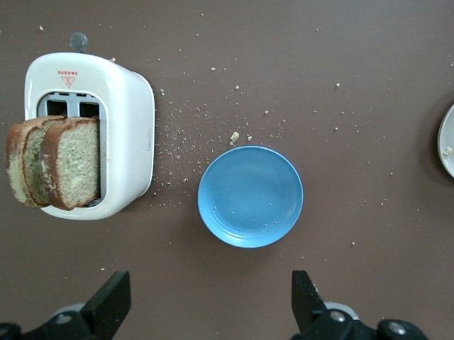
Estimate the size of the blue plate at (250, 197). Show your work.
Actual span ≈ 19.6 cm
Edges: (213, 233), (287, 160)
Span in the image = √((287 - 213)² + (233 - 160)²) = 104 px
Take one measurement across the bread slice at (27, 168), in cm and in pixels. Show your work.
Actual span ≈ 9.8 cm
Edges: (21, 203), (37, 118)
Span in the image = √((37 - 21)² + (203 - 118)²) = 86 px
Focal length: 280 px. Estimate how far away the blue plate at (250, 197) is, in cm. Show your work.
Distance from the camera = focal length · actual span / span in the image = 280 · 19.6 / 104 = 52.8 cm
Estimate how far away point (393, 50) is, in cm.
49.3
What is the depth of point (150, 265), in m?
0.557
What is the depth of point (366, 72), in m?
0.498
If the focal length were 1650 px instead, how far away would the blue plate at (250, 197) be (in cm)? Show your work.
Distance from the camera = focal length · actual span / span in the image = 1650 · 19.6 / 104 = 311.0 cm
